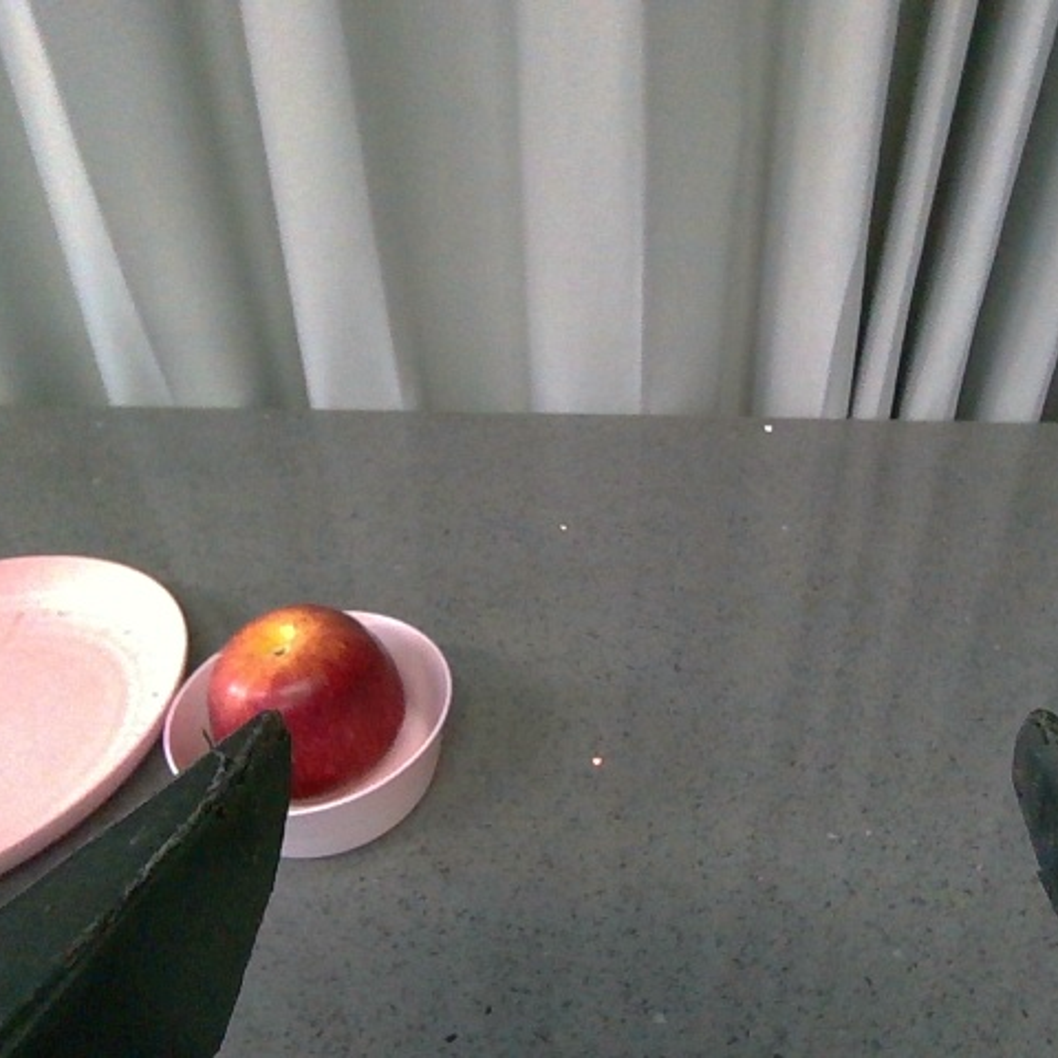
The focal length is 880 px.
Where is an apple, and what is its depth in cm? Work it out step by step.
Location: (303, 660)
Opposite edges: (232, 639), (385, 754)
Span in the image = √((385 - 232)² + (754 - 639)²) = 191 px
True span ≈ 7.9 cm
Distance from the camera = focal length · true span / span in the image = 880 · 7.9 / 191 = 36.4 cm
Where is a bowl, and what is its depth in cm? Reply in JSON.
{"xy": [327, 825], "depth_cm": 34.4}
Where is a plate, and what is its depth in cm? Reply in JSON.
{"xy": [29, 673], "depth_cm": 45.8}
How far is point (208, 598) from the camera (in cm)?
51.9
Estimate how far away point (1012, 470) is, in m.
0.652
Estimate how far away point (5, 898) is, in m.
0.351
